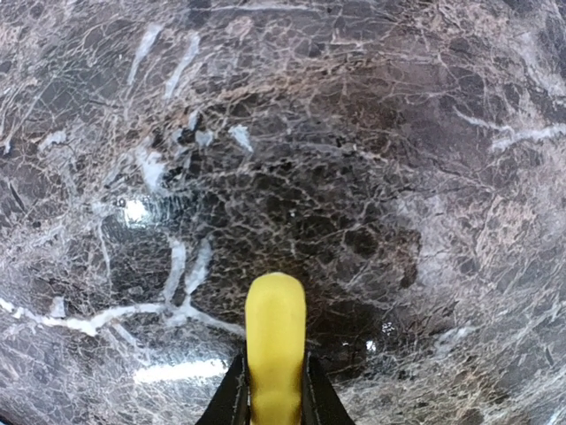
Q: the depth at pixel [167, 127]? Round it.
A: Approximately 0.09 metres.
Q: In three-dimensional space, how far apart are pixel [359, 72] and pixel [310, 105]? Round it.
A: Approximately 0.02 metres.
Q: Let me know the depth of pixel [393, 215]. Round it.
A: Approximately 0.09 metres.
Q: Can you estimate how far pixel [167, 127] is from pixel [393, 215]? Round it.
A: Approximately 0.08 metres.
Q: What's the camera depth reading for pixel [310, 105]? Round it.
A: Approximately 0.09 metres.
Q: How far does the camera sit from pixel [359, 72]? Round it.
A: Approximately 0.08 metres.
